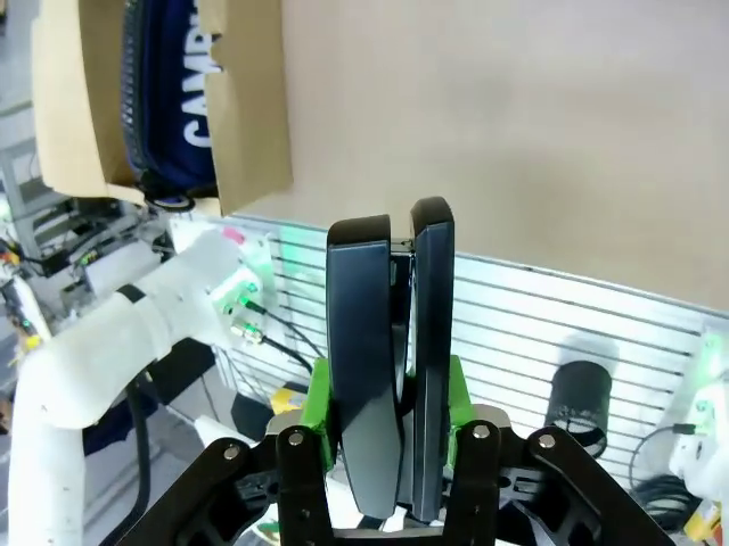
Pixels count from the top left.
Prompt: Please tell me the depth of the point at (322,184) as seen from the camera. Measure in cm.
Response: The point at (322,184) lies at roughly 34.0 cm from the camera.

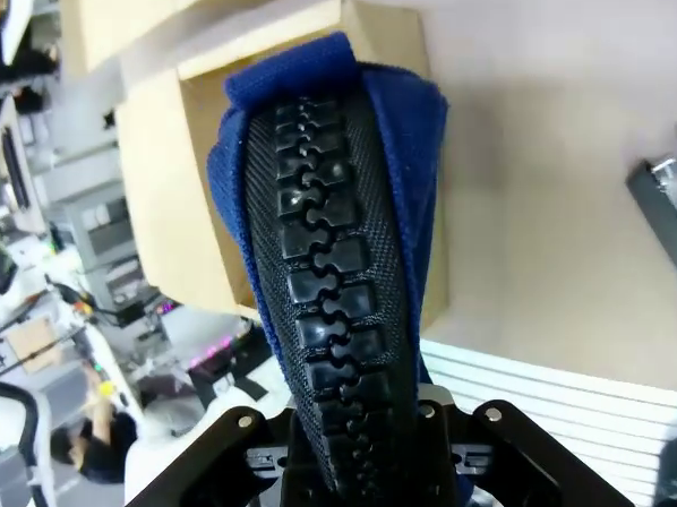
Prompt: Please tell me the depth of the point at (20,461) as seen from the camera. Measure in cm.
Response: The point at (20,461) lies at roughly 40.7 cm from the camera.

